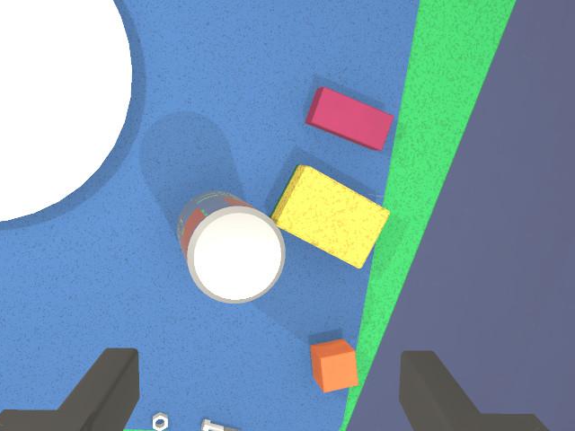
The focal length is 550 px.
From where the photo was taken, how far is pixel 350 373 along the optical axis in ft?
1.61

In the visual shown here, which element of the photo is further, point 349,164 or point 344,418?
point 344,418

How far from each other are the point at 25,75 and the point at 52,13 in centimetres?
5.2

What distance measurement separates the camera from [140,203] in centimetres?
45.7

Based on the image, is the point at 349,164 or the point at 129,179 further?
the point at 349,164

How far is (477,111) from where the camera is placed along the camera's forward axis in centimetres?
121.0

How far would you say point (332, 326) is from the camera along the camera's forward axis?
0.52m

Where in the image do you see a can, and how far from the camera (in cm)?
(230, 247), 35.7 cm

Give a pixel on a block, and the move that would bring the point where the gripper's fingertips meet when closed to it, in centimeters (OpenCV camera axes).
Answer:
(349,118), offset (5.8, -13.2, 30.1)

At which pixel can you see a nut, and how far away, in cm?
[160, 426], 48.4 cm

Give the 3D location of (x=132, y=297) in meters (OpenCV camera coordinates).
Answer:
(-0.133, 0.070, 0.466)

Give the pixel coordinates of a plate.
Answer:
[11, 101]

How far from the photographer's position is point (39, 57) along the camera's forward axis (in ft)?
1.38

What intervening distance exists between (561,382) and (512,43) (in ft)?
2.70

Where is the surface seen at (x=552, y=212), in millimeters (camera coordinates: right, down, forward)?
(618, -7, 1294)

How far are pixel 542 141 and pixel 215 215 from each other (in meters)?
1.11

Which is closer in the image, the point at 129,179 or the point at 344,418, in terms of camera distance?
the point at 129,179

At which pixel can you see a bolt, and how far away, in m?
[214,426], 0.493 m

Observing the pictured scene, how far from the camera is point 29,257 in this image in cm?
44.0

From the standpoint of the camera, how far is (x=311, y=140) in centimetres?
48.8

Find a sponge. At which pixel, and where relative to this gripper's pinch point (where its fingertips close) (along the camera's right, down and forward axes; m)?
(329, 215), offset (0.041, -0.049, 0.296)

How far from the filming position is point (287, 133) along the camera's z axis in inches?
18.94

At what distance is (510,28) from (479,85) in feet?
2.61
